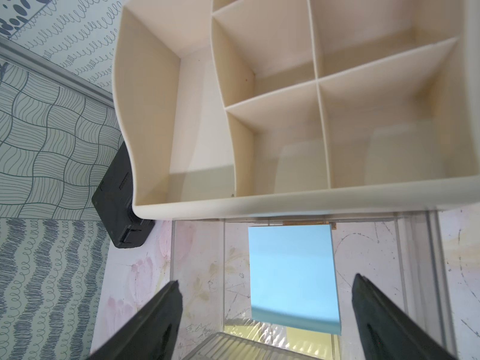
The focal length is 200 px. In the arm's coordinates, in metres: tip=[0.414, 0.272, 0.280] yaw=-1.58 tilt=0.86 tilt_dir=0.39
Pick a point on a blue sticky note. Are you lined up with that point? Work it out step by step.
Blue sticky note: at (292, 274)
Where the gripper would land, going straight down: (305, 273)
Gap right in the picture ≈ -0.011 m
Gap up in the picture ≈ -0.002 m
Picture right, in the arm's axes = (cos(yaw), sin(yaw)) = (cos(-1.58), sin(-1.58)) = (-0.009, -1.000)
Picture up, in the arm's axes = (-sin(yaw), cos(yaw)) = (1.000, -0.009)
Move = gap right · picture right + gap up · picture up = -0.011 · (-0.009, -1.000) + (-0.002) · (1.000, -0.009) = (-0.002, 0.011) m
New position = tip + move = (0.414, 0.272) + (-0.002, 0.011) = (0.412, 0.283) m
Distance to move = √((-0.002)² + 0.011²) = 0.011 m
Lined up (within 0.02 m)? 0.011 < 0.02, so yes
